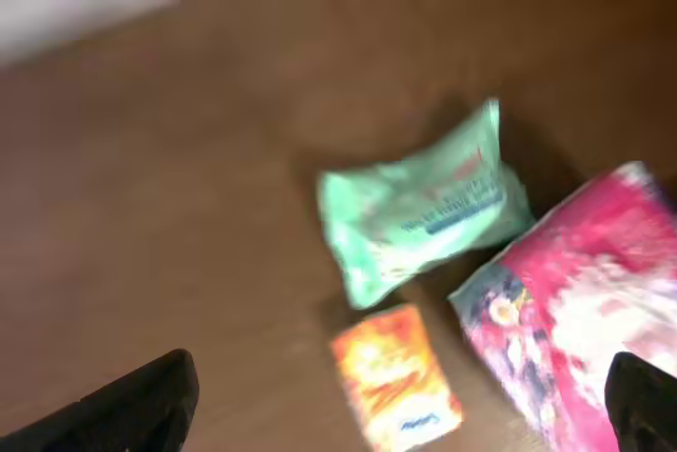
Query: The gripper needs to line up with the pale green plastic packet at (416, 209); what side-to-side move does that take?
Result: 1.0 centimeters right
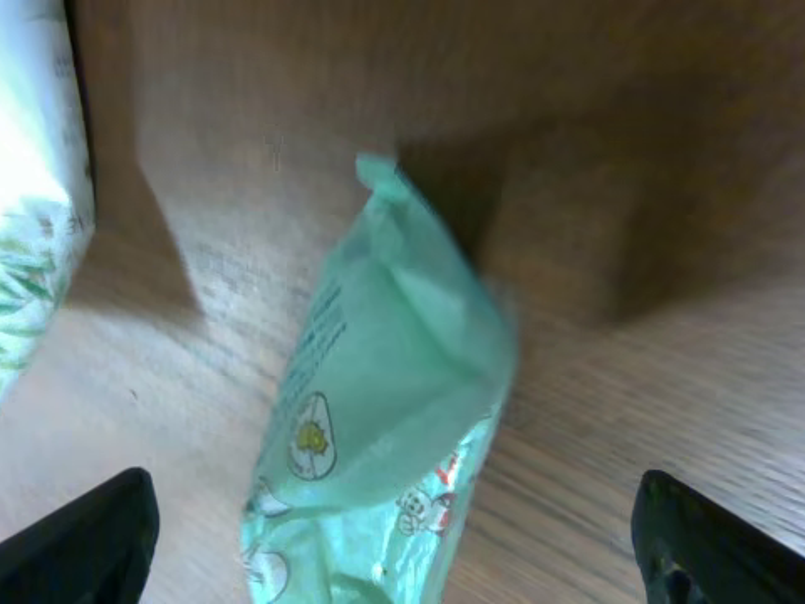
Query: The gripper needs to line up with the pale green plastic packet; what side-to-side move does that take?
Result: 0.2 centimeters right
